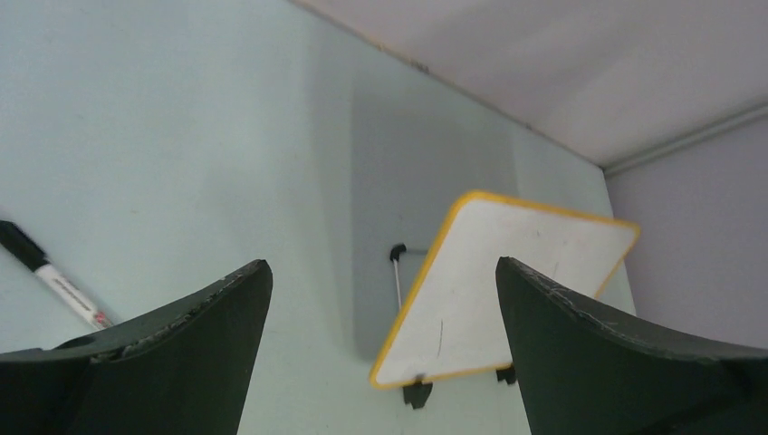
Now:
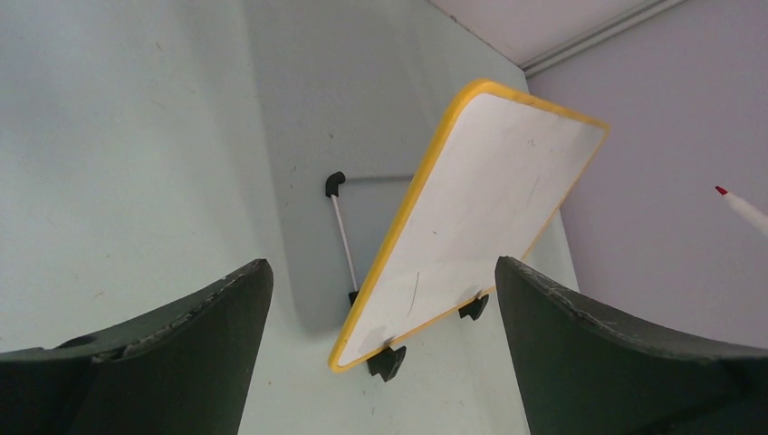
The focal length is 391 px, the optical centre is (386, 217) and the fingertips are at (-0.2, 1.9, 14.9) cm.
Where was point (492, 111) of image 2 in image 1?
[489, 211]
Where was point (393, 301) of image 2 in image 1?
[421, 341]
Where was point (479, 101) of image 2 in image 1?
[474, 204]
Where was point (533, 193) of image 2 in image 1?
[555, 275]
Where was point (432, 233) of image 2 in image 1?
[451, 292]
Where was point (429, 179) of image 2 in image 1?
[439, 253]
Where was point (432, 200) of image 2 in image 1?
[445, 266]
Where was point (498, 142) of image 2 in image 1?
[500, 232]
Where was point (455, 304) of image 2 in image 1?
[488, 363]
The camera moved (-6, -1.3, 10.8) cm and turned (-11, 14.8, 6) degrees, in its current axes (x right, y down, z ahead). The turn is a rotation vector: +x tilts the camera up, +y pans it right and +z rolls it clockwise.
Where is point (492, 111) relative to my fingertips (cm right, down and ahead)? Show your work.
In image 1: (489, 211)
Lens distortion: small
With the camera's turn undone = (489, 211) rotated by (11, -14.8, -6) degrees = (382, 130)
Shift in x = 382 - 492 = -110 px
Pixels from centre = 382 - 386 = -4 px
Depth = (focal length * move right - pixels from centre * move ahead) / shift = (391 * (-6) - (-4) * 10.8) / (-110) = (-2346 - (-43.2)) / (-110) = -2302.8 / (-110) = 20.9 cm
Right of the camera = (x - centre x) * depth / focal length = (492 - 386) * 20.9 / 391 = 5.7 cm
Down from the camera = (y - centre y) * depth / focal length = (111 - 217) * 20.9 / 391 = -5.7 cm
Offset = (right, down, depth) - fingertips = (5.7, -5.7, 20.9) - (-0.2, 1.9, 14.9) = (5.9, -7.6, 6.0) cm
Between the fingers? no
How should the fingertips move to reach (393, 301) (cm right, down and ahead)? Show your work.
In image 1: (421, 341)
Lens distortion: small
With the camera's turn undone = (421, 341) rotated by (11, -14.8, -6) degrees = (328, 264)
Shift in x = 328 - 393 = -65 px
Pixels from centre = 328 - 386 = -58 px
Depth = (focal length * move right - pixels from centre * move ahead) / shift = (391 * (-6) - (-58) * 10.8) / (-65) = (-2346 - (-626.4)) / (-65) = -1719.6 / (-65) = 26.5 cm
Right of the camera = (x - centre x) * depth / focal length = (393 - 386) * 26.5 / 391 = 0.5 cm
Down from the camera = (y - centre y) * depth / focal length = (301 - 217) * 26.5 / 391 = 5.7 cm
Offset = (right, down, depth) - fingertips = (0.5, 5.7, 26.5) - (-0.2, 1.9, 14.9) = (0.7, 3.8, 11.6) cm
Between the fingers? no
